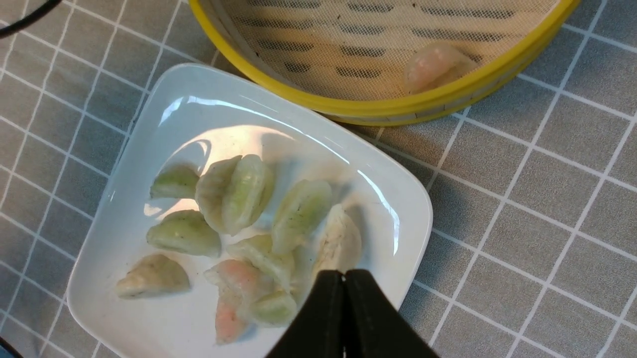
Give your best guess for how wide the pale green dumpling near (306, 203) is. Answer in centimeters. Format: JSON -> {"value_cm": 3.1}
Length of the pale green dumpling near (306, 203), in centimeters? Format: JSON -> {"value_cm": 5.9}
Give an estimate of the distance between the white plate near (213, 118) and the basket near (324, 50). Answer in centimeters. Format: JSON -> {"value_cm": 10.7}
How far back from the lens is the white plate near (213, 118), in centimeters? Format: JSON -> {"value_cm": 36.1}
